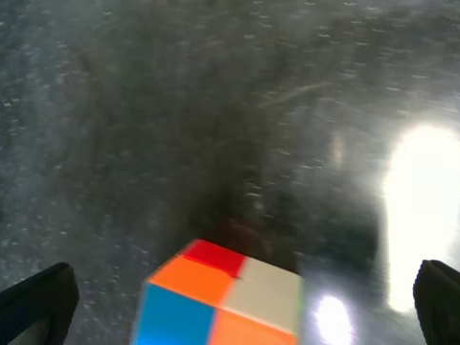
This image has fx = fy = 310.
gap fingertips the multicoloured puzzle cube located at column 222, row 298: 1.2 centimetres
